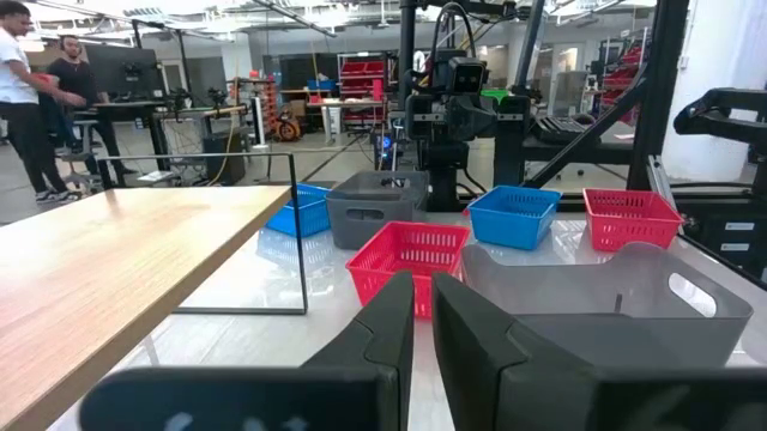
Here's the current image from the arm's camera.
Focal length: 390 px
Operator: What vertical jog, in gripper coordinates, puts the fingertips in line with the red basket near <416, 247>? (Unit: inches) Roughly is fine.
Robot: 7 inches down
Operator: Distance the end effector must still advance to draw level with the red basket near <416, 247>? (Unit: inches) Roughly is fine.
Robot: 16 inches
